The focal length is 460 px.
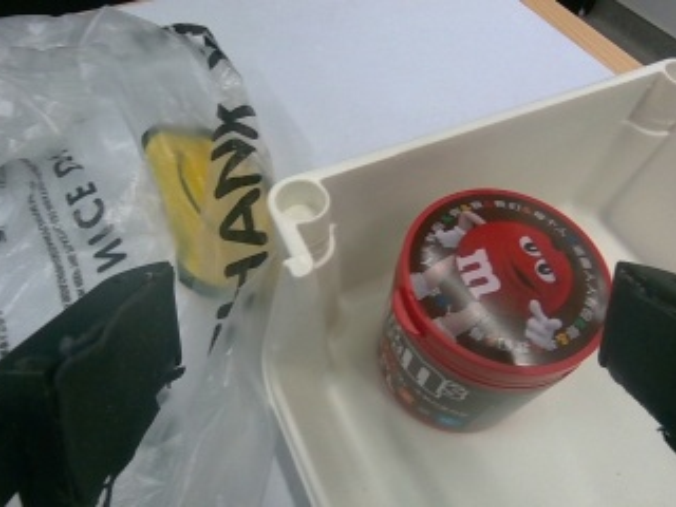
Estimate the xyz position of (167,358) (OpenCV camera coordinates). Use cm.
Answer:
(-3.0, 1.9, 8.3)

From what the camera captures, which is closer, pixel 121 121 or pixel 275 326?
pixel 275 326

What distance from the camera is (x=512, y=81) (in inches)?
12.04

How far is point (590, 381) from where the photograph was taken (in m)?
0.194

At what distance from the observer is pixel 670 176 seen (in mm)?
207

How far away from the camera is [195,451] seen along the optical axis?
0.440ft

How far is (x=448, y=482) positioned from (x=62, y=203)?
8.23 inches

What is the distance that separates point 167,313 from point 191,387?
103 millimetres

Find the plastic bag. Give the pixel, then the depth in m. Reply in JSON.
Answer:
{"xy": [39, 180], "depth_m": 0.228}

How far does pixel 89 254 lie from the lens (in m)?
0.220

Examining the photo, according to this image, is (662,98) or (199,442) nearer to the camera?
(199,442)

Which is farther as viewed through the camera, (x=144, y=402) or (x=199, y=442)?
(x=199, y=442)

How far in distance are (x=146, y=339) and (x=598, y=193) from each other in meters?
0.234

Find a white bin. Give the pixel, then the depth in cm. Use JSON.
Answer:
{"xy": [579, 117], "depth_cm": 18.5}

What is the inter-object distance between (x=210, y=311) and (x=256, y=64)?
7.24 inches

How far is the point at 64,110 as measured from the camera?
246 millimetres

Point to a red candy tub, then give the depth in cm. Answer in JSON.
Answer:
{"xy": [493, 307], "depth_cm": 12.8}

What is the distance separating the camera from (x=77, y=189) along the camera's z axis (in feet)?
0.734

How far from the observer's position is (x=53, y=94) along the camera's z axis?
239 mm

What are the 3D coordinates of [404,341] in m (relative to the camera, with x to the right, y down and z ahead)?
(0.021, 0.028, 0.146)
